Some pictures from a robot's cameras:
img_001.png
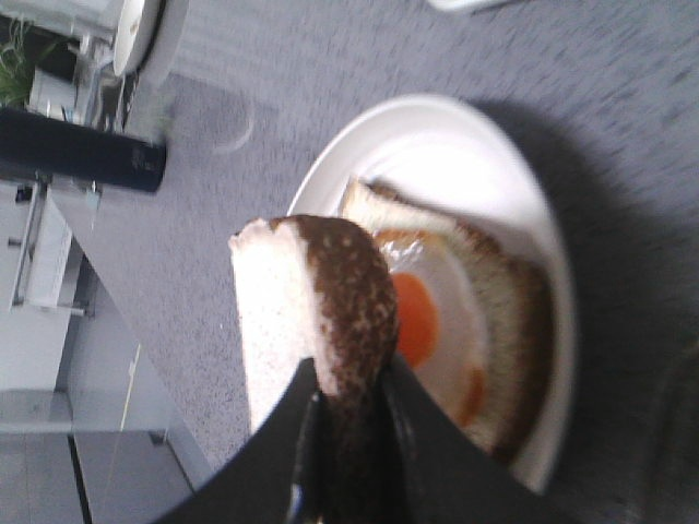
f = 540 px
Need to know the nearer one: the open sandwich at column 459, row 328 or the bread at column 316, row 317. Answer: The bread sits closer.
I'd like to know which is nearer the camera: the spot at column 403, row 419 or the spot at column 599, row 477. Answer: Pretty sure it's the spot at column 403, row 419.
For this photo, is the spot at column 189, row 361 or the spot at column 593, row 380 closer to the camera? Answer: Pretty sure it's the spot at column 593, row 380.
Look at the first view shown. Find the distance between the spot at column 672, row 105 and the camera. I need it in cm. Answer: Maybe 16.7 centimetres.
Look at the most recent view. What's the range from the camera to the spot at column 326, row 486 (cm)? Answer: The spot at column 326, row 486 sits about 9.5 centimetres away.
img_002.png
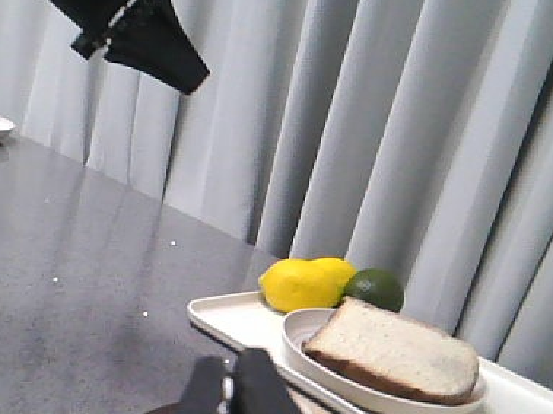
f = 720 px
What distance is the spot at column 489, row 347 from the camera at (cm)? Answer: The camera is 85.7 centimetres from the spot at column 489, row 347.
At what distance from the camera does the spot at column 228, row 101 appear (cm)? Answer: I'd estimate 110.2 centimetres.
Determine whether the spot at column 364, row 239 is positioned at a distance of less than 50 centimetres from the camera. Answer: no
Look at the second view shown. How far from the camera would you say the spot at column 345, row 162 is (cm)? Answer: Close to 101.1 centimetres.
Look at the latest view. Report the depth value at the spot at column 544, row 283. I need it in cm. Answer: Maybe 81.6 centimetres.
